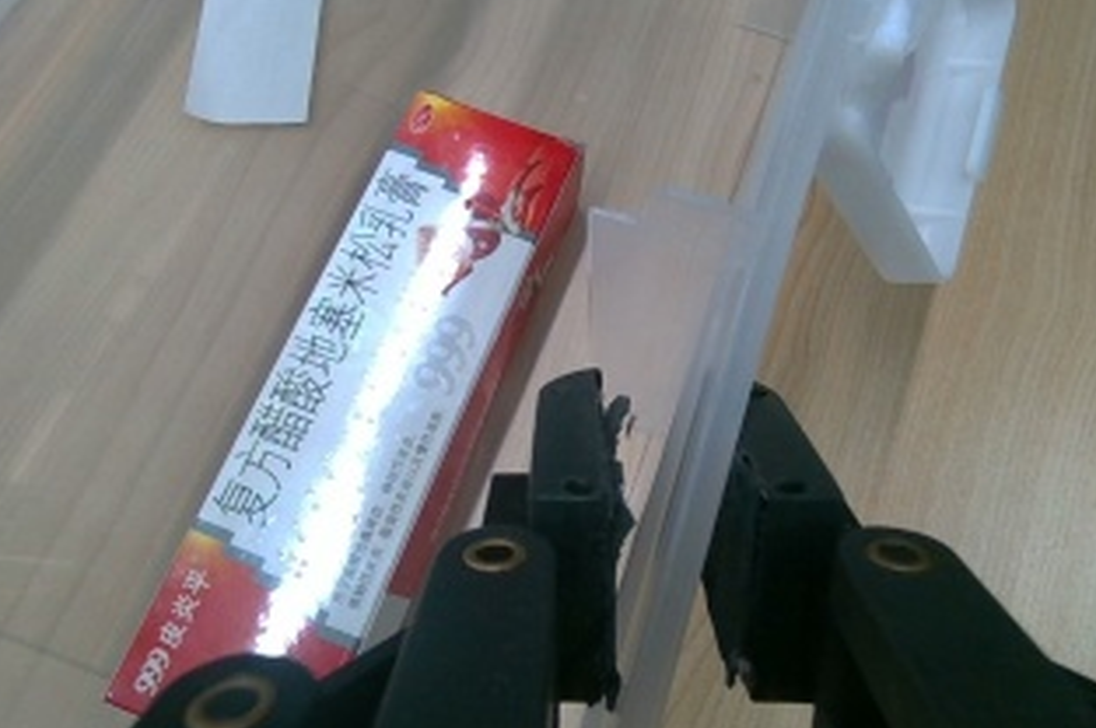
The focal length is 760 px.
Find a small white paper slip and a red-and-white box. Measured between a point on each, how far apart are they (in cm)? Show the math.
Small white paper slip: at (260, 5), depth ≈ 21.6 cm
Red-and-white box: at (313, 537), depth ≈ 15.3 cm
Difference across the image ≈ 14.5 cm
Depth difference = 21.6 - 15.3 = 6.3 cm
Distance = √(difference across the image² + depth difference²) = √(14.5² + 6.3²) = 15.8 cm
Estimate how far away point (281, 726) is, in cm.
5.6
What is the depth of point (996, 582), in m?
0.173
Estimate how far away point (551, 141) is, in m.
0.178
